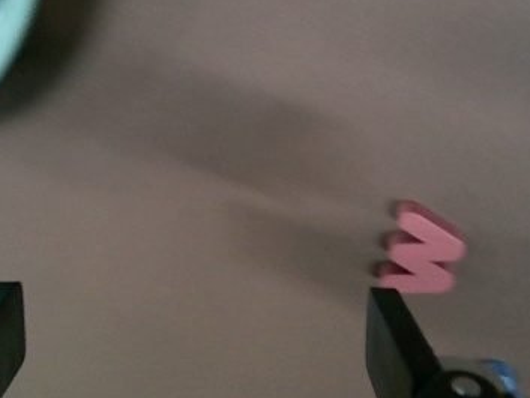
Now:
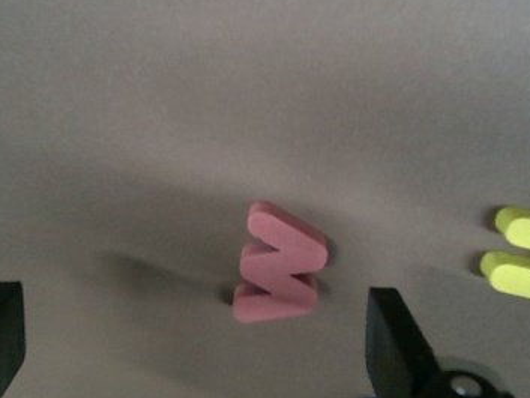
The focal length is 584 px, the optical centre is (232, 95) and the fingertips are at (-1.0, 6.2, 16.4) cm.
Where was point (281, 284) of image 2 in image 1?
[423, 268]
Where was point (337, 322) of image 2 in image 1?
[467, 300]
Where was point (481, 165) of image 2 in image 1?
out of view
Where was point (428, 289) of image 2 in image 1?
out of view
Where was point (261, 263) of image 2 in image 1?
[407, 251]
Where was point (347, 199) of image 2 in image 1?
[484, 205]
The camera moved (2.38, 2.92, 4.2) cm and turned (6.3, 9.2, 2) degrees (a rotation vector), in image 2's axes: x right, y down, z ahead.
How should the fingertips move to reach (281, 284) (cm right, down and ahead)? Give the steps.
Match in image 1: (423, 268)
Lens distortion: small
Corrected for the turn = (423, 268) rotated by (-6.3, -9.2, -2) degrees = (336, 327)
Disparity in x = 336 − 281 = 55 px
Pixels from centre = 336 − 232 = 104 px
Depth = (focal length × move right − pixels from centre × move ahead) / disparity = (584 × 2.38 − 104 × 4.2) / 55 = (1389.92 − 436.8) / 55 = 953.12 / 55 = 17.3 cm
Right of the camera = (x − centre x) × depth / focal length = (281 − 232) × 17.3 / 584 = 1.5 cm
Down from the camera = (y − centre y) × depth / focal length = (284 − 95) × 17.3 / 584 = 5.6 cm
Offset = (right, down, depth) − fingertips = (1.5, 5.6, 17.3) − (-1.0, 6.2, 16.4) = (2.5, -0.6, 0.9) cm
Would the fingertips close on that exact spot? maybe
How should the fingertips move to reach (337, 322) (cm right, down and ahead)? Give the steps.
Match in image 1: (467, 300)
Lens distortion: small
Corrected for the turn = (467, 300) rotated by (-6.3, -9.2, -2) degrees = (379, 356)
Disparity in x = 379 − 337 = 42 px
Pixels from centre = 379 − 232 = 147 px
Depth = (focal length × move right − pixels from centre × move ahead) / disparity = (584 × 2.38 − 147 × 4.2) / 42 = (1389.92 − 617.4) / 42 = 772.52 / 42 = 18.4 cm
Right of the camera = (x − centre x) × depth / focal length = (337 − 232) × 18.4 / 584 = 3.3 cm
Down from the camera = (y − centre y) × depth / focal length = (322 − 95) × 18.4 / 584 = 7.2 cm
Offset = (right, down, depth) − fingertips = (3.3, 7.2, 18.4) − (-1.0, 6.2, 16.4) = (4.3, 1.0, 2.0) cm
Would the fingertips close on that exact spot? no
